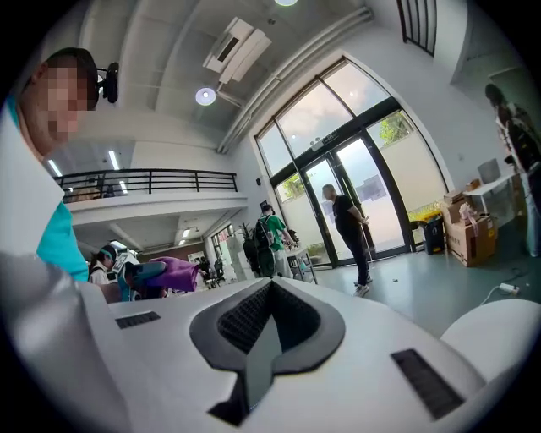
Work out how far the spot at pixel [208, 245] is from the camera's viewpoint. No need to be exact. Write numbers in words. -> six hundred twenty centimetres
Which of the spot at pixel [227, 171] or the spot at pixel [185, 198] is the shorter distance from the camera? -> the spot at pixel [185, 198]
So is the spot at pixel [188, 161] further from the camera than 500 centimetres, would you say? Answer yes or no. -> no
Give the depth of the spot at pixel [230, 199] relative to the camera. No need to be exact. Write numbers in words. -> three hundred eighty-seven centimetres
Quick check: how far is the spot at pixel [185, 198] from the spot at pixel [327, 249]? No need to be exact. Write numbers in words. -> three hundred sixty-eight centimetres
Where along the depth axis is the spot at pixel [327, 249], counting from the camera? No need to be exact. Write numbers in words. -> two hundred seventy-one centimetres
